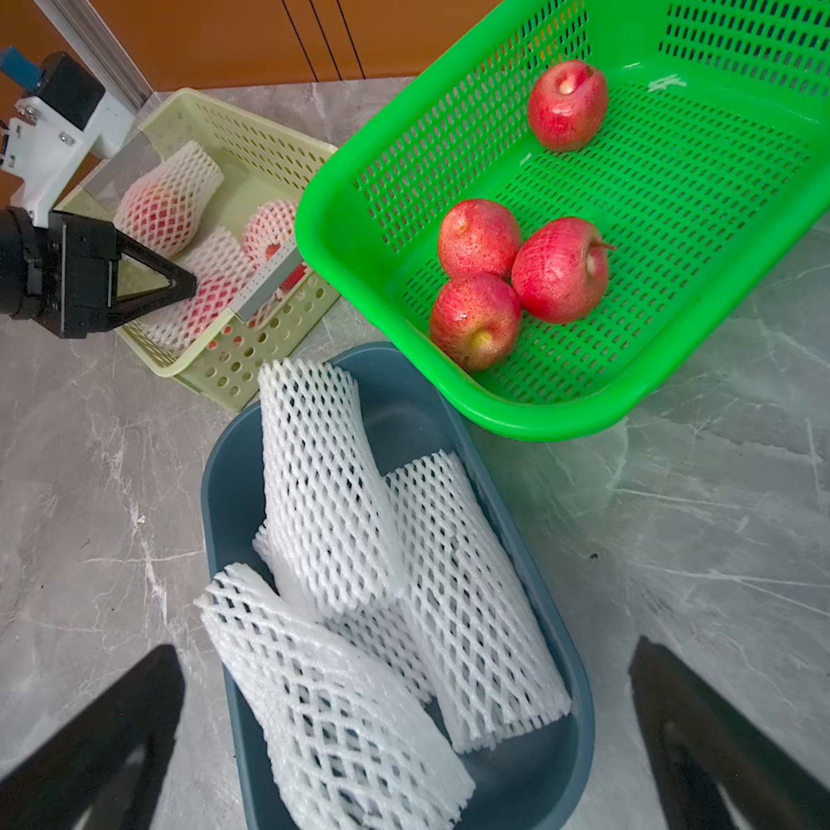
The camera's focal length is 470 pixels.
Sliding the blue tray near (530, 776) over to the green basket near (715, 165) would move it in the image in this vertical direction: up.
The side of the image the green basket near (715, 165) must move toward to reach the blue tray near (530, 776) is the left.
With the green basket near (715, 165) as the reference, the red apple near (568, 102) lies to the left in the picture.
